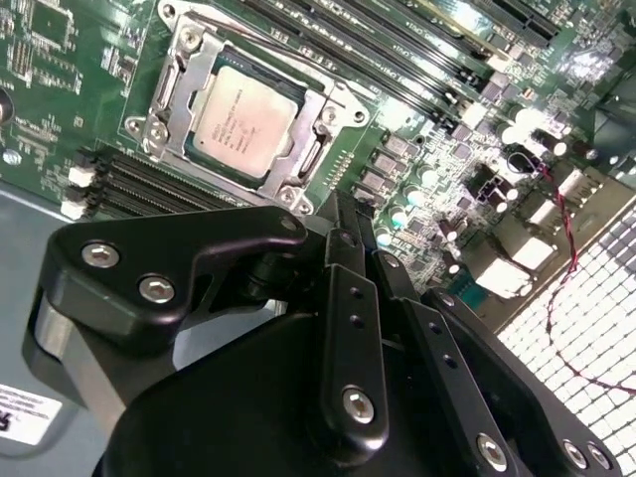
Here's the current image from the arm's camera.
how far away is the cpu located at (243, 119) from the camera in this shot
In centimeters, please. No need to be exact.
approximately 18 cm

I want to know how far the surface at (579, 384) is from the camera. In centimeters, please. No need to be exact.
approximately 16 cm

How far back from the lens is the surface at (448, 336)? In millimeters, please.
approximately 94 mm

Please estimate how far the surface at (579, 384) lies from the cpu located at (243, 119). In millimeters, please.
approximately 181 mm

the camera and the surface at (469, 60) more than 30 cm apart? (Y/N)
N

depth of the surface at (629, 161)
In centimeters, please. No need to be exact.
approximately 17 cm

